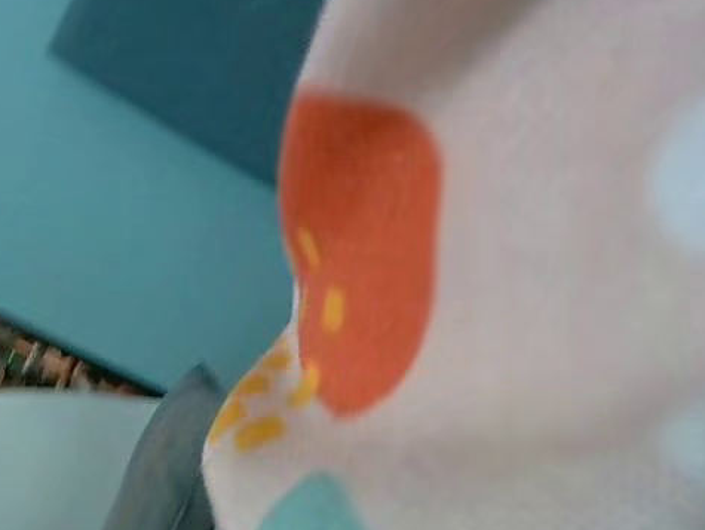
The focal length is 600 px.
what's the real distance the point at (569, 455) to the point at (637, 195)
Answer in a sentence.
That's roughly 3.1 centimetres.
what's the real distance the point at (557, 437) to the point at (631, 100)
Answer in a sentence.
That's roughly 4.5 centimetres.
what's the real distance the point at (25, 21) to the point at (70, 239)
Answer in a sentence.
That's roughly 32.9 centimetres.
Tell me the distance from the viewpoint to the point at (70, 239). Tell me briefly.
Close to 92.4 centimetres.
